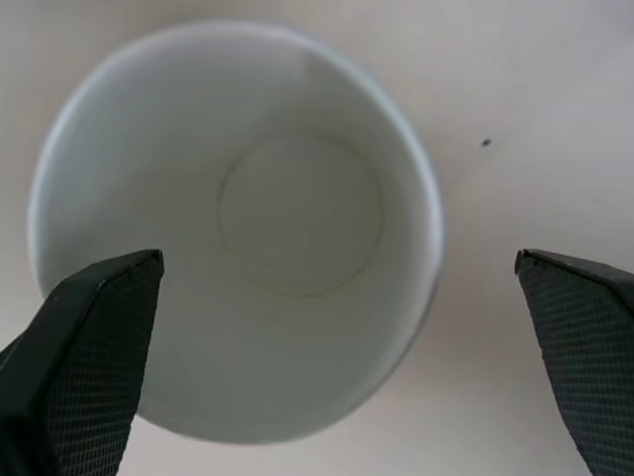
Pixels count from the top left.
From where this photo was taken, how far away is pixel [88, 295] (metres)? about 0.071 metres
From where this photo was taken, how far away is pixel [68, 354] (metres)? about 0.062 metres
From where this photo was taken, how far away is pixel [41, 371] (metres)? about 0.059 metres
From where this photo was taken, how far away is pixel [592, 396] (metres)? about 0.081 metres
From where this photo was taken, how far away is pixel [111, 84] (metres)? about 0.089 metres
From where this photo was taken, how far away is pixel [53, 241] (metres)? about 0.096 metres
